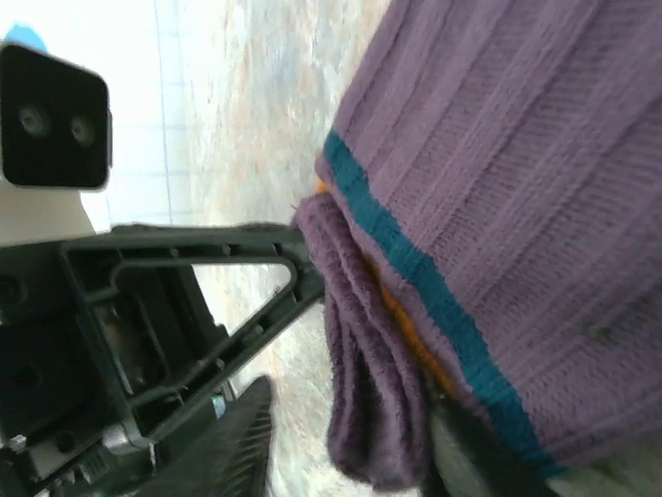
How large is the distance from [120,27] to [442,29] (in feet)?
2.089

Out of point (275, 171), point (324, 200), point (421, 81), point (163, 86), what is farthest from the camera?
point (163, 86)

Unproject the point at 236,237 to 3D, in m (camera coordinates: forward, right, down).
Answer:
(0.117, -0.028, -0.003)

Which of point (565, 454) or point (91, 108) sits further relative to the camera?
point (91, 108)

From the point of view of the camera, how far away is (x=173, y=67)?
0.597m

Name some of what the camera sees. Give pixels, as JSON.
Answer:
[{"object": "folded cuff", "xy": [367, 352]}]

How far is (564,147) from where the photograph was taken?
6.1cm

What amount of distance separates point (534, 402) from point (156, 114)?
0.654 meters

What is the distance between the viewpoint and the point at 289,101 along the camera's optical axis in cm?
17.4

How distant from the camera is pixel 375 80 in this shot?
9.5 cm

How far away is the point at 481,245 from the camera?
0.241ft

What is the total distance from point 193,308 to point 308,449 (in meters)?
0.104

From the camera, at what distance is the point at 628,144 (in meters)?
0.054

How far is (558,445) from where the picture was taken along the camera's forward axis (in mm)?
62

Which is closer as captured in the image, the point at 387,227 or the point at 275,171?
the point at 387,227

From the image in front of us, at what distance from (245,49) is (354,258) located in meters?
0.184

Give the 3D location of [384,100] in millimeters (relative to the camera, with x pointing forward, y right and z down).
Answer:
(93, 11, -34)

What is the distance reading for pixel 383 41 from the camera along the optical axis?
92 mm
